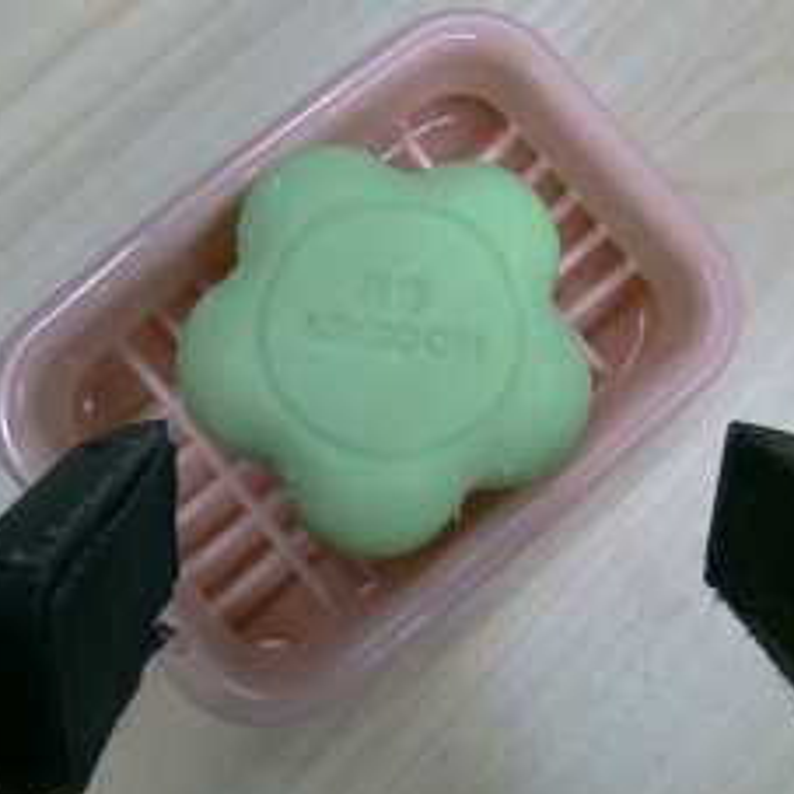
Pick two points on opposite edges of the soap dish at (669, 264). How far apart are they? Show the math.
Real size ~ 8.8 cm
Edge pixels: (206, 172), (521, 552)
Apparent size = sqrt((521 - 206)**2 + (552 - 172)**2) = 494 px
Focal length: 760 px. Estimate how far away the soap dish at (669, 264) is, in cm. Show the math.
Depth = focal length * real size / apparent size = 760 * 8.8 / 494 = 13.5 cm
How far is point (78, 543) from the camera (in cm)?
7.1
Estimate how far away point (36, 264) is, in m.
0.165
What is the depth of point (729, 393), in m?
0.167
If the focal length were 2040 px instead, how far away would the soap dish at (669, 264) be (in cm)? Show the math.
Depth = focal length * real size / apparent size = 2040 * 8.8 / 494 = 36.3 cm
